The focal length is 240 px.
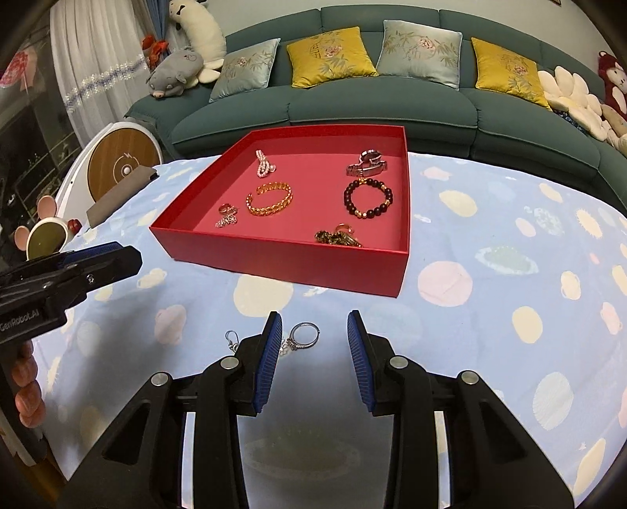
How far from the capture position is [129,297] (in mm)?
215

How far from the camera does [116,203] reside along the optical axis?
1.301 feet

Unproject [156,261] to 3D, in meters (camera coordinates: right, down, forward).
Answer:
(-0.191, 0.009, 0.248)

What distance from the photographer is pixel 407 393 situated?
0.060 m

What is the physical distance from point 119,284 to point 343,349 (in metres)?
0.280

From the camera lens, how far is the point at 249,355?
0.279ft

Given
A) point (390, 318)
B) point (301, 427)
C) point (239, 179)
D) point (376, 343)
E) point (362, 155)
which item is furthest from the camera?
point (239, 179)

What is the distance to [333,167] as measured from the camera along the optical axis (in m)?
0.318

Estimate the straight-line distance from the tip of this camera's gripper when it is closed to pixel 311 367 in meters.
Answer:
0.043

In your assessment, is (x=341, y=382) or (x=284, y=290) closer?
(x=341, y=382)

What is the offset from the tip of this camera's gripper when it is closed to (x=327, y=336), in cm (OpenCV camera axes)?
(0.8, 2.1, 3.2)

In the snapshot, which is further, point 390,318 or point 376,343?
point 390,318

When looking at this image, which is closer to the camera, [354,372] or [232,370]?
[232,370]

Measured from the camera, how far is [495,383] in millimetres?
109

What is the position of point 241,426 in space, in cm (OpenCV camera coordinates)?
(-4.7, 11.3, 12.3)

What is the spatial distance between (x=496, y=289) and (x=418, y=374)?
0.146 meters

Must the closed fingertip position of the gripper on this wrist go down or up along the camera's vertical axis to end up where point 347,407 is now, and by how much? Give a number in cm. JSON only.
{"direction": "down", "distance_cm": 5.7}

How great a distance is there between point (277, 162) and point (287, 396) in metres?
0.323

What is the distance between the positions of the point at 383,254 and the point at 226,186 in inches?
10.27

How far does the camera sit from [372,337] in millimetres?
96

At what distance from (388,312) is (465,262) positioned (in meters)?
0.087

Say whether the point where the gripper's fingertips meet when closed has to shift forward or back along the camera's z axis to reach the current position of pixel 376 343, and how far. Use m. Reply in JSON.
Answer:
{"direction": "back", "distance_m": 0.038}

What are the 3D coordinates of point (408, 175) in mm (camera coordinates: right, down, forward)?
(83, -69, 194)

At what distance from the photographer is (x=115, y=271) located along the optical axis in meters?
0.104

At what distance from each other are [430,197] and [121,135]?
4.242 ft

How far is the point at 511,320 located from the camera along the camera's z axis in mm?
135

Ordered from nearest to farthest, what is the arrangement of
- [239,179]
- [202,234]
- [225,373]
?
[225,373]
[202,234]
[239,179]
